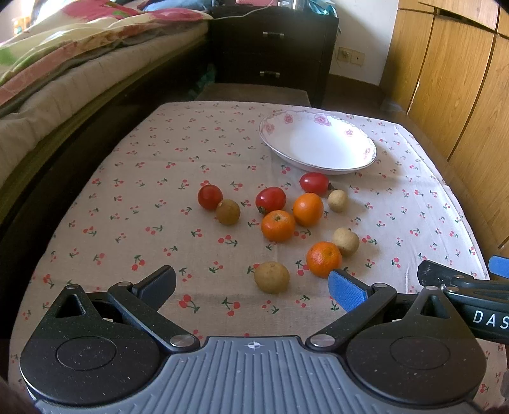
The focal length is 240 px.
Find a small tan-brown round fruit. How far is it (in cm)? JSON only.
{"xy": [271, 275], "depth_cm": 20.0}
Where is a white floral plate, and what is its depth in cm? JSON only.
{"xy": [315, 141], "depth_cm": 37.9}
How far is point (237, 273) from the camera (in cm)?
21.8
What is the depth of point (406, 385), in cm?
3.6
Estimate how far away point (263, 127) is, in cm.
35.1
